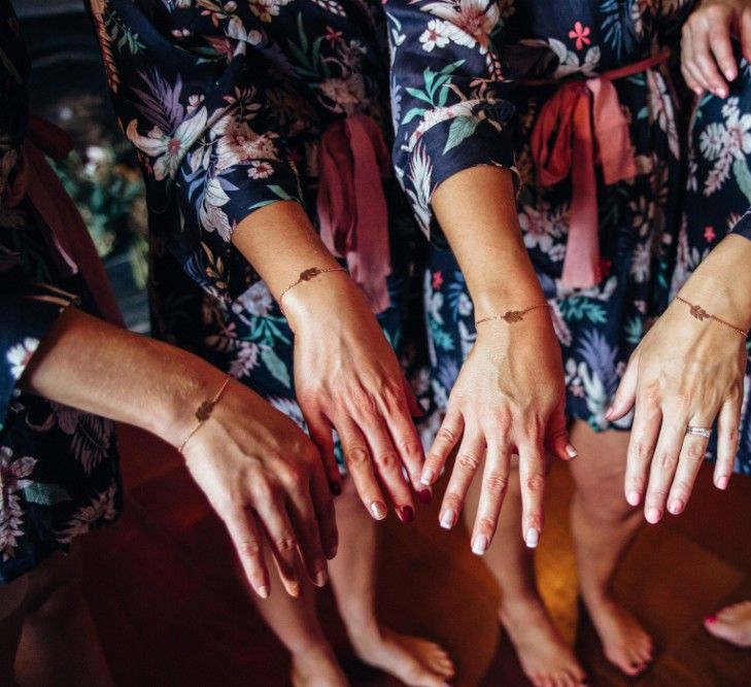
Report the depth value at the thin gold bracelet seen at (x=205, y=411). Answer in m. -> I'd say 0.642 m.
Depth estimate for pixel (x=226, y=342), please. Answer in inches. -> The depth is 32.1 in.
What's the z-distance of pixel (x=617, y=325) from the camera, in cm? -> Around 83.8 cm.
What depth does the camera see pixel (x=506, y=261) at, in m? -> About 0.700 m from the camera.
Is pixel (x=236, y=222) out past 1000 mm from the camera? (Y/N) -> N
